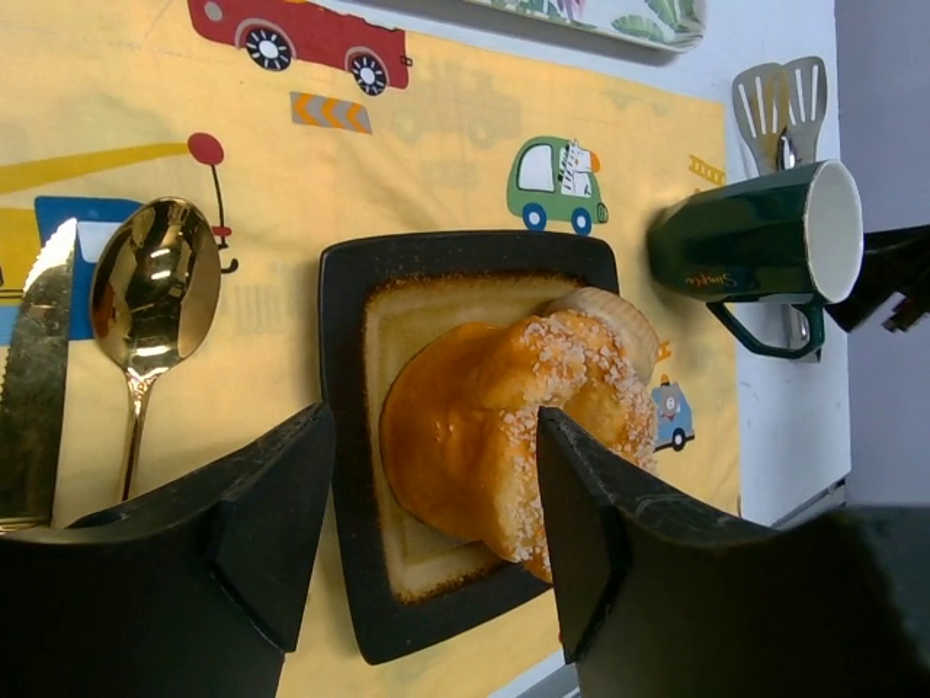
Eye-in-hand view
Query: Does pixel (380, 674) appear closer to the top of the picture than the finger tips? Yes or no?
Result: No.
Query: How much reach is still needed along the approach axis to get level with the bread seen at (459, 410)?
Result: 4.9 centimeters from the fingertips.
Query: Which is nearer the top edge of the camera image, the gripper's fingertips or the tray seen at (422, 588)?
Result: The gripper's fingertips are nearer the top of the camera image than the tray seen at (422, 588).
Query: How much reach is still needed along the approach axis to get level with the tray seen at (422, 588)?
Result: 0.6 centimeters from the fingertips.
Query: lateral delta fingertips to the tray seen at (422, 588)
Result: Just about 1.0 centimeters to the left.
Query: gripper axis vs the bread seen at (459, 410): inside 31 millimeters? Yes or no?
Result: No
